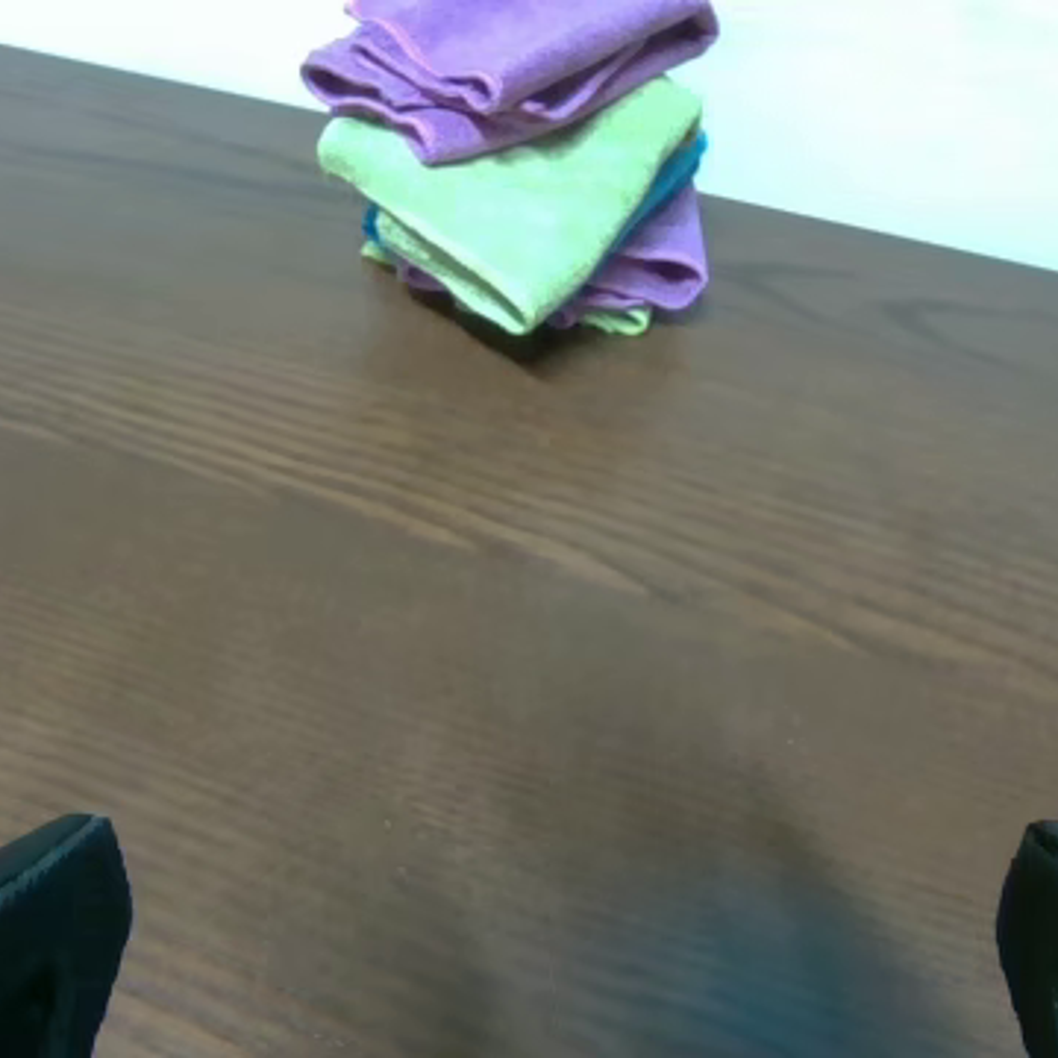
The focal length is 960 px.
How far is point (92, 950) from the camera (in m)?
0.090
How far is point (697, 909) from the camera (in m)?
0.247
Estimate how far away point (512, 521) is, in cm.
34.8
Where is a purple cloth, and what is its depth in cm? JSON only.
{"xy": [468, 72], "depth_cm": 35.8}
